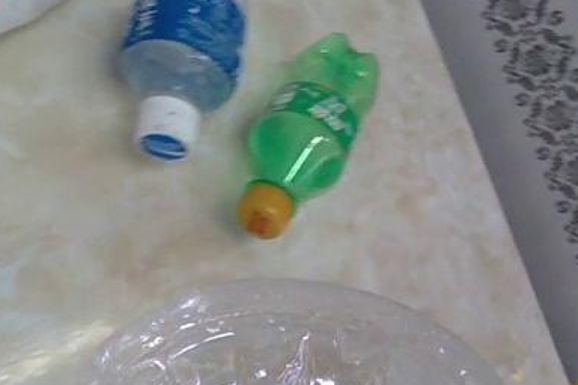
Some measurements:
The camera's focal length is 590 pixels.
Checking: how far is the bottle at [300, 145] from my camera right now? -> It's roughly 344 mm from the lens.
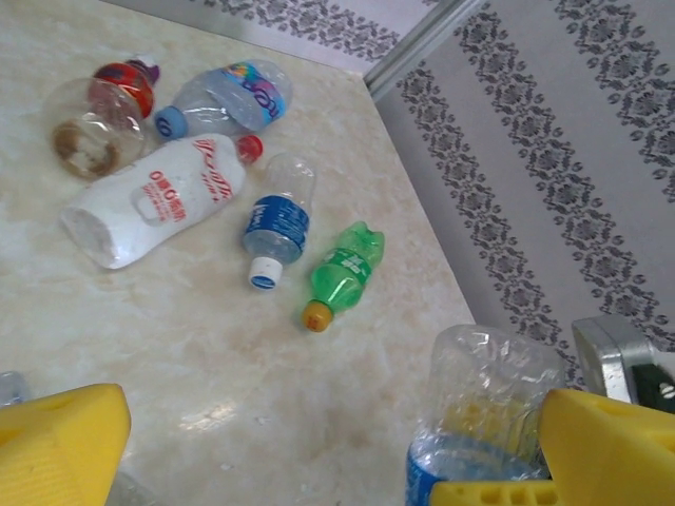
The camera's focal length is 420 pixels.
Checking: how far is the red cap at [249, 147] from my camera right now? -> It's roughly 478 mm from the lens.
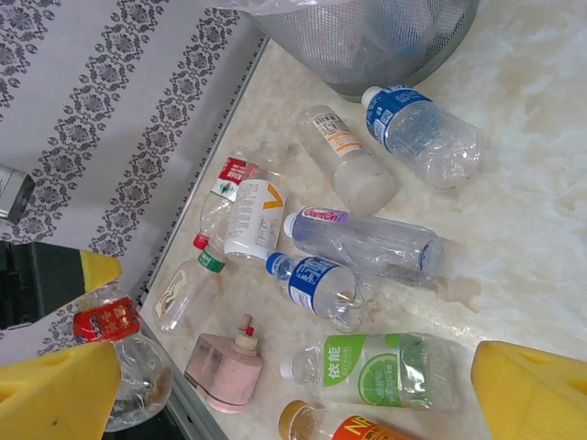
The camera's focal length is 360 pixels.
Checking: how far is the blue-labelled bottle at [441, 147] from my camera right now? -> It's roughly 320 mm from the lens.
